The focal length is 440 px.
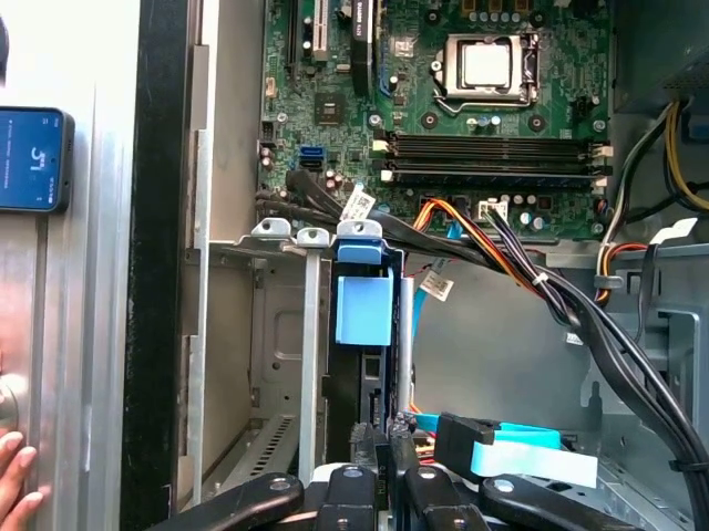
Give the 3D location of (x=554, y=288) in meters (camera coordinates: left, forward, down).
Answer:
(-0.116, 0.252, 0.010)

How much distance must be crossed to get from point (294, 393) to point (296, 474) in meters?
0.10

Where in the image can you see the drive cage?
[283,332]

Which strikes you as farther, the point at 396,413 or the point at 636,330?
the point at 636,330

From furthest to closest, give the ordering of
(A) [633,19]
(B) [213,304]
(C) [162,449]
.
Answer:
(A) [633,19], (B) [213,304], (C) [162,449]

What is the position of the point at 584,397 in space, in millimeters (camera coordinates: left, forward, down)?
(-137, 260, 76)

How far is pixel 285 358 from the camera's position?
1.058 feet

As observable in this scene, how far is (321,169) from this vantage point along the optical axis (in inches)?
12.12

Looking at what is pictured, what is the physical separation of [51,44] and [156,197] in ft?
0.94

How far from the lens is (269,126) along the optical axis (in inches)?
12.22

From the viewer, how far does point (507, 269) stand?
0.25 m

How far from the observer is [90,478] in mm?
335

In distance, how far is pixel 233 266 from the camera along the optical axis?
10.69 inches

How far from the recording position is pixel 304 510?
103 mm

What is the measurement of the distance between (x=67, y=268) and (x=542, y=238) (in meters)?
0.35

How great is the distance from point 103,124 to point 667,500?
44.7cm

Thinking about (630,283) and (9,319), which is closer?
(630,283)

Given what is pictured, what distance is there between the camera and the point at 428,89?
309 mm
